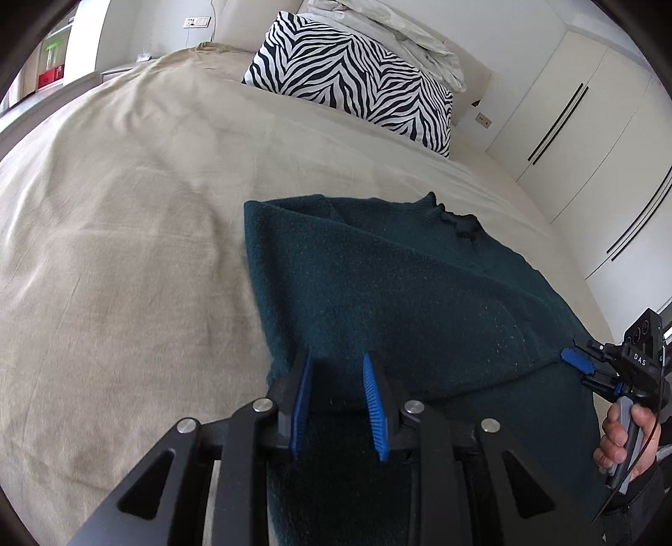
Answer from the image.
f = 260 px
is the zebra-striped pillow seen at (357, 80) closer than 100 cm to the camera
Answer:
yep
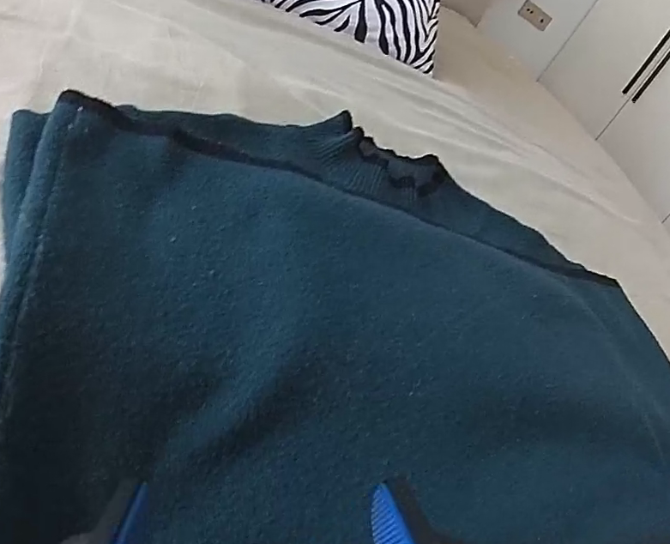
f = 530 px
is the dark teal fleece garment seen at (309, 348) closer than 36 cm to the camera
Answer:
yep
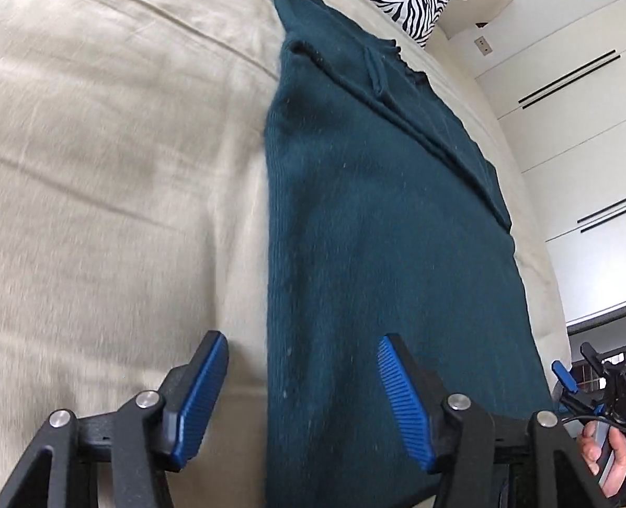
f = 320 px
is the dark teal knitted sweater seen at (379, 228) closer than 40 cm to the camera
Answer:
yep
